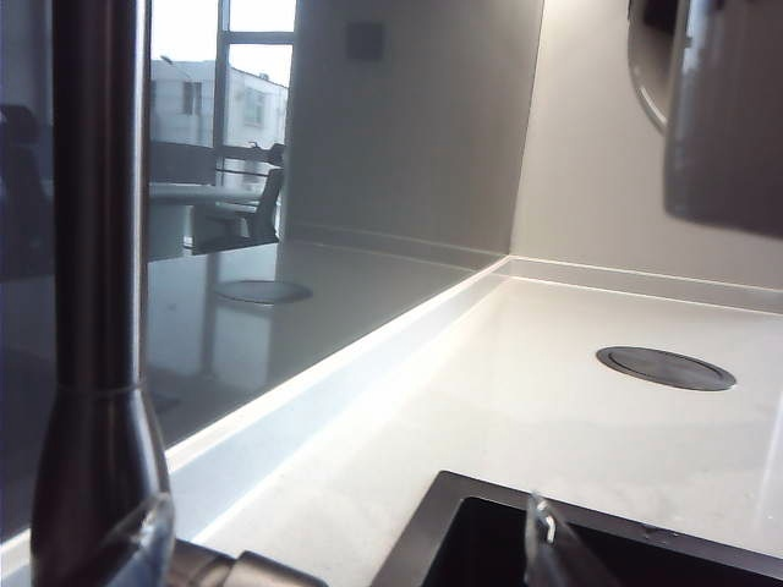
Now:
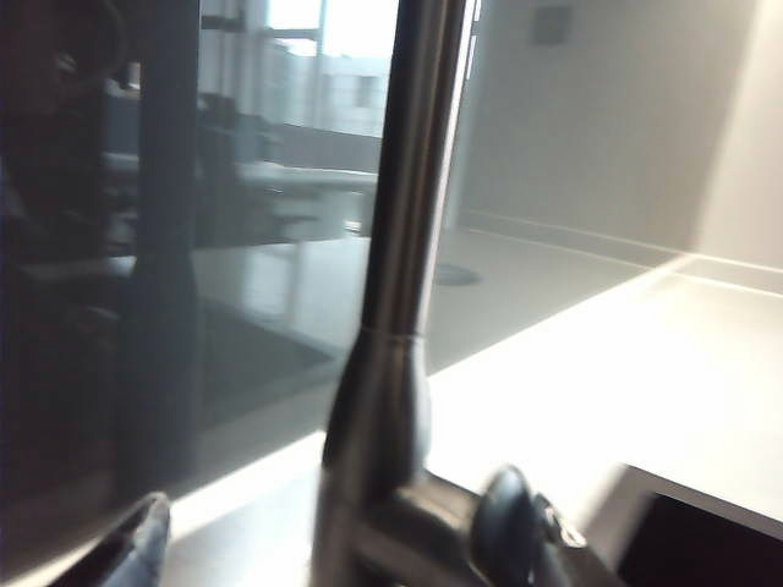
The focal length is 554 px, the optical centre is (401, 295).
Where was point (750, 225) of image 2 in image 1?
[560, 226]
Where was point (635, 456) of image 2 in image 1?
[448, 458]
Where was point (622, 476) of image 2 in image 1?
[435, 483]
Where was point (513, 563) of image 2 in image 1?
out of view
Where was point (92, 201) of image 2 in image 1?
out of view
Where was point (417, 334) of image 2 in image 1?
[134, 386]
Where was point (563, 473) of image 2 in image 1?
[379, 489]
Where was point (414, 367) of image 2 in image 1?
[133, 426]
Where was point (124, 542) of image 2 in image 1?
on the gripper
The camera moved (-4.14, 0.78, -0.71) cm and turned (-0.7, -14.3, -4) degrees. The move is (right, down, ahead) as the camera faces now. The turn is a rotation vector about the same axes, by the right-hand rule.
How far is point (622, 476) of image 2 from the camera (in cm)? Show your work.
Match in image 1: (435, 483)
Lens distortion: small
Corrected for the turn = (435, 483) rotated by (0.7, 14.3, 4) degrees = (565, 491)
Disparity in x = 565 - 622 = -57 px
Pixels from centre = 565 - 401 = 164 px
Depth = (focal length × move right - pixels from centre × move ahead) / disparity = (554 × (-4.14) - 164 × (-0.71)) / (-57) = (-2293.56 - (-116.44)) / (-57) = -2177.12 / (-57) = 38.2 cm
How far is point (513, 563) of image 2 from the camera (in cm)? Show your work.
Match in image 1: out of view, so can't triangulate
Estimated depth ≈ 10.2 cm
